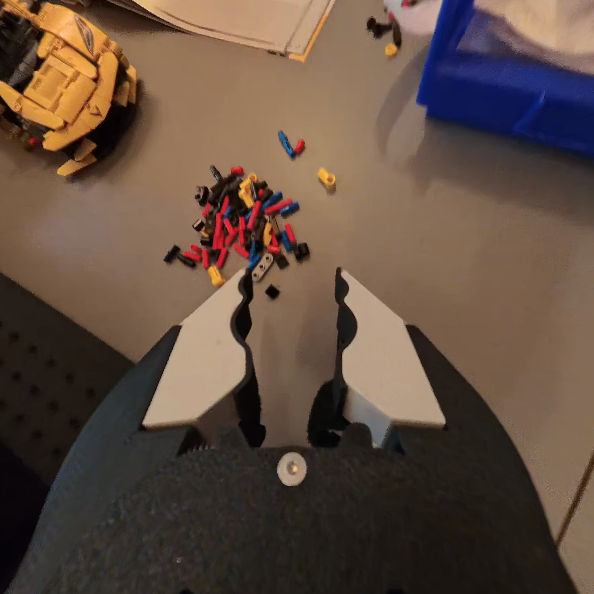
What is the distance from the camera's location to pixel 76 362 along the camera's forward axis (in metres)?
0.19

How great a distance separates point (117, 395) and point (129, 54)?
34.8cm

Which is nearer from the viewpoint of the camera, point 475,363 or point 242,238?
point 475,363

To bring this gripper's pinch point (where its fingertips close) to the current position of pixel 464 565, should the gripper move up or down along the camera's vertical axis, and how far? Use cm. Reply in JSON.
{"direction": "down", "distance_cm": 5.6}

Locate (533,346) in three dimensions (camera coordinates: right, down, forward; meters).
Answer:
(0.149, 0.031, 0.157)

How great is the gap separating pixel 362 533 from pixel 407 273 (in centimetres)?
16.1

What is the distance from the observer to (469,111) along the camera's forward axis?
0.16 m

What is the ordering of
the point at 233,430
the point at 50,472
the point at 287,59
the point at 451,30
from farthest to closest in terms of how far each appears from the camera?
1. the point at 287,59
2. the point at 50,472
3. the point at 451,30
4. the point at 233,430

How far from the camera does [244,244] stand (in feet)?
0.65

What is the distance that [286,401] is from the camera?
177 mm

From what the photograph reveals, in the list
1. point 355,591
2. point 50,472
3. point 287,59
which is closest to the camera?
point 355,591

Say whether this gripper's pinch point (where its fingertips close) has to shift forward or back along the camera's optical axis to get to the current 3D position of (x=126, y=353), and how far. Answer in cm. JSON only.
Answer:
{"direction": "forward", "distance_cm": 5.2}

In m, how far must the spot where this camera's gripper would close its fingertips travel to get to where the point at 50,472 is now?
0.22

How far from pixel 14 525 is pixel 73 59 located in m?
0.38

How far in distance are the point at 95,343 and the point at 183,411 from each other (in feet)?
0.63

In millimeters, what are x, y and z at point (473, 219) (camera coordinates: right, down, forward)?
(123, -54, 174)

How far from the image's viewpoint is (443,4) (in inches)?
4.76

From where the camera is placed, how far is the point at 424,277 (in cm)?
17.4

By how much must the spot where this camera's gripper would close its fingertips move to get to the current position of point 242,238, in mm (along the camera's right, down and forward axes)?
(-42, -31, 44)

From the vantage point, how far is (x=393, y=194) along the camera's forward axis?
18.6cm

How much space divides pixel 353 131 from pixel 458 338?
17.4cm

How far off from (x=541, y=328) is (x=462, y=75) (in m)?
0.16

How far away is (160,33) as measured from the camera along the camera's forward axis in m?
0.25

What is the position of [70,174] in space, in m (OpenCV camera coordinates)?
(-0.220, -0.119, 0.241)

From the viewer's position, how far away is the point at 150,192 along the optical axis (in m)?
0.22

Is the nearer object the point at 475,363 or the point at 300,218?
the point at 475,363
